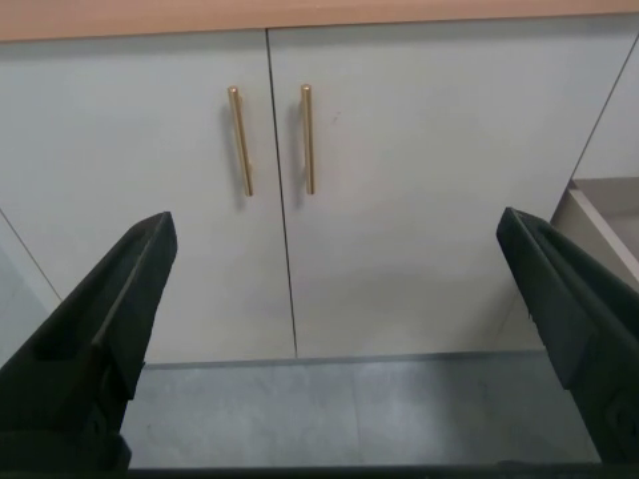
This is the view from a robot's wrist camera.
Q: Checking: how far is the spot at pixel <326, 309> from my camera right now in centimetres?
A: About 77.4 centimeters.
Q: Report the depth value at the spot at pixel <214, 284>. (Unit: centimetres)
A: The spot at pixel <214, 284> sits about 70.5 centimeters away.
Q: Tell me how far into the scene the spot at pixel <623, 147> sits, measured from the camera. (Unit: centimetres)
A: 58.0 centimeters or so.
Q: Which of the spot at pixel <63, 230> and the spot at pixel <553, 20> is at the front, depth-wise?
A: The spot at pixel <553, 20> is nearer the lens.
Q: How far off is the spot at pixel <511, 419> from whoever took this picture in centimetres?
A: 89.9 centimeters or so.
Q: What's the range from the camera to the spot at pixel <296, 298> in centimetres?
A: That's 74.6 centimeters.
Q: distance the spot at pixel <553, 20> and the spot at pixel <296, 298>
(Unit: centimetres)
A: Just about 52.3 centimeters.
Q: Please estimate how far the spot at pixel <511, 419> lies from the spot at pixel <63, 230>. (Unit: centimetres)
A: Close to 90.5 centimeters.
